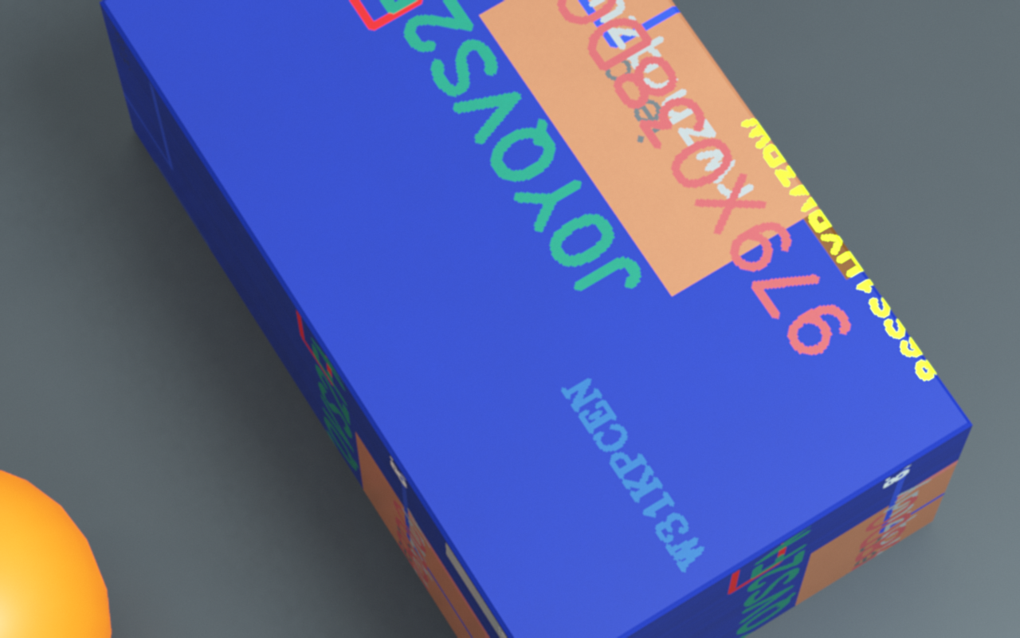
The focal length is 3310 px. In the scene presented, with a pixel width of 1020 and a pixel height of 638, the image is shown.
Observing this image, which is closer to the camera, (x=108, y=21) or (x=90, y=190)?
(x=108, y=21)

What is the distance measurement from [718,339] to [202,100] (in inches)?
4.20

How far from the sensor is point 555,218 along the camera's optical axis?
61.2 cm

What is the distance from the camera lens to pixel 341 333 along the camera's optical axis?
0.60m

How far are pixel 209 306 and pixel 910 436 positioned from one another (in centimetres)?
15.4

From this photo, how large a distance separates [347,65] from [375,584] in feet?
0.34

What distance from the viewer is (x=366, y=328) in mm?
605

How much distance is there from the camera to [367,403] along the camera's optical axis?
1.968 feet

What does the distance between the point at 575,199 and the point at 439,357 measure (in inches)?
1.57

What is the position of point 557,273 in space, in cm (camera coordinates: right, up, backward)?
(0.9, 0.8, -60.9)

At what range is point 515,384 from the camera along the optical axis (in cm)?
60.1

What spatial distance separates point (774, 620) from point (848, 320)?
0.07 metres

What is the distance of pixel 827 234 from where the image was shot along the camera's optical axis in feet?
2.00

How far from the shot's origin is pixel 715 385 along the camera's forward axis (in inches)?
23.66

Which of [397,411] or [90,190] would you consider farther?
[90,190]

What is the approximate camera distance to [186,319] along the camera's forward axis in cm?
67.1

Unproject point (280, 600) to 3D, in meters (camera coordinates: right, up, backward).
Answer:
(-0.045, -0.055, -0.651)

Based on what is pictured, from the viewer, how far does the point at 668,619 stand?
0.59 metres

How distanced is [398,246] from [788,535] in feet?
0.29

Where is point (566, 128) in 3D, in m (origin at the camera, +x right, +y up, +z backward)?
(0.010, 0.035, -0.618)
